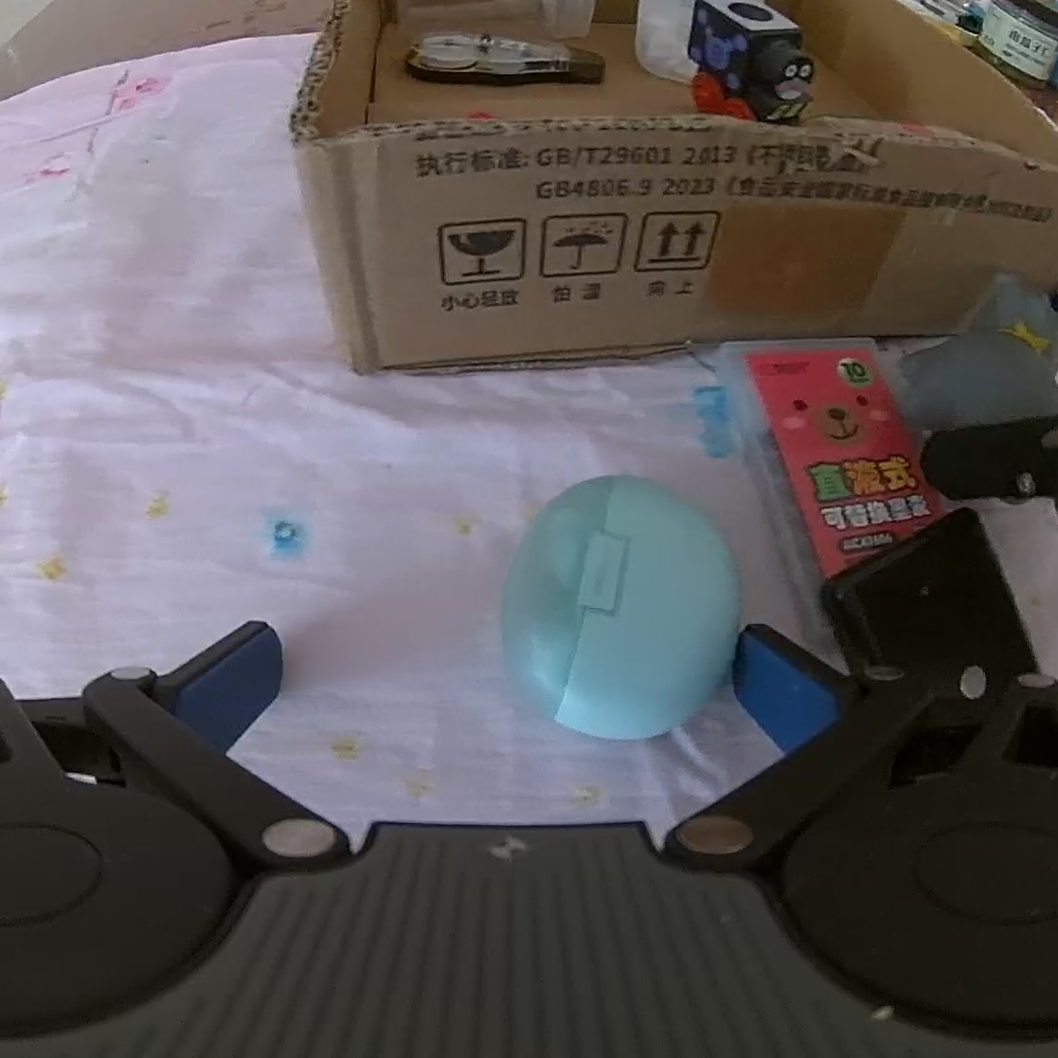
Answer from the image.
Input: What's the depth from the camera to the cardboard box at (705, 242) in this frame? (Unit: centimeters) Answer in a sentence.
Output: Looking through the camera, the cardboard box at (705, 242) is about 16.4 cm away.
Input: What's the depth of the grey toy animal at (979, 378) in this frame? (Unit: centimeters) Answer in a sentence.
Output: Looking through the camera, the grey toy animal at (979, 378) is about 15.5 cm away.
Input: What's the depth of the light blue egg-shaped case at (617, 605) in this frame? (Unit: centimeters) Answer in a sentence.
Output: Looking through the camera, the light blue egg-shaped case at (617, 605) is about 13.2 cm away.
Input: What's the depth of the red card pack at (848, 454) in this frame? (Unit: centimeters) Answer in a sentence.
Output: Looking through the camera, the red card pack at (848, 454) is about 17.2 cm away.
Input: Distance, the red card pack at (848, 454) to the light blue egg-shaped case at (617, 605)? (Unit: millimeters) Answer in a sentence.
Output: The direct distance between the red card pack at (848, 454) and the light blue egg-shaped case at (617, 605) works out to 86 mm.
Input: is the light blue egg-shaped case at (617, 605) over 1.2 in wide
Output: Yes.
